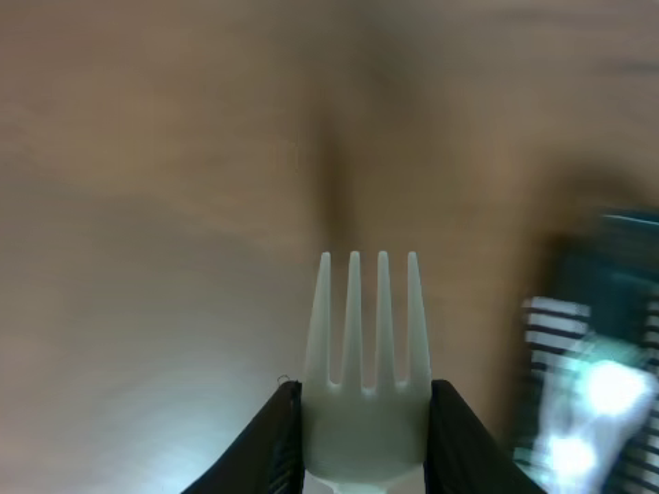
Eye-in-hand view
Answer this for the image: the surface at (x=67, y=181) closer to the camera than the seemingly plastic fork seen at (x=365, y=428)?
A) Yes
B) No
B)
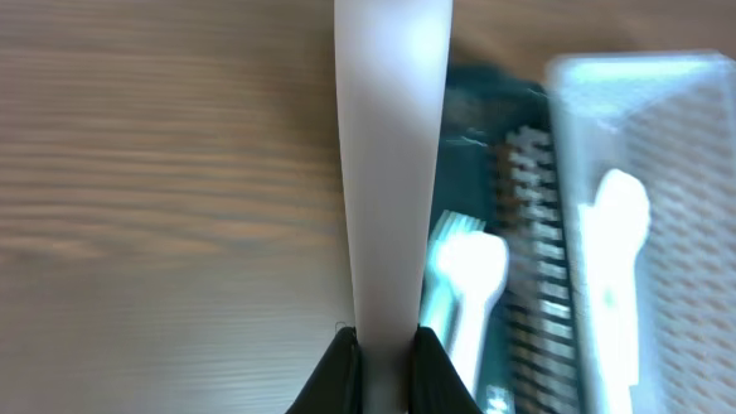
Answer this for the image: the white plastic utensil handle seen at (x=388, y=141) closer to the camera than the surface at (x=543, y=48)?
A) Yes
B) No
A)
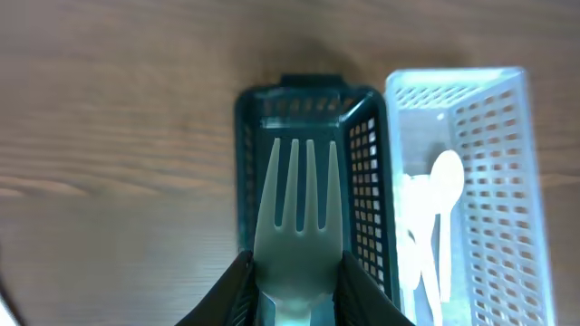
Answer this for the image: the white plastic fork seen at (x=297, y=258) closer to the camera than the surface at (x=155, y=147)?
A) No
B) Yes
B)
